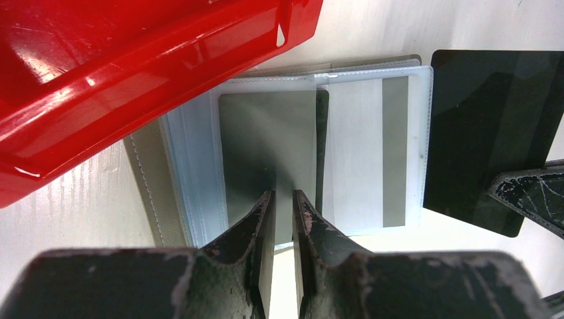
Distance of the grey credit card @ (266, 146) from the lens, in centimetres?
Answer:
13.8 centimetres
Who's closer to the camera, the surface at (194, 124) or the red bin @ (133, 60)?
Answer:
The red bin @ (133, 60)
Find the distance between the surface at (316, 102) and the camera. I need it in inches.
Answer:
5.5 inches
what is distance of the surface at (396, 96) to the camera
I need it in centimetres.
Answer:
15.2 centimetres
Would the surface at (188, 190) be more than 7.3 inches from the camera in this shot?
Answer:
No
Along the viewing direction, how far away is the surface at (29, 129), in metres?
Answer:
0.074 metres
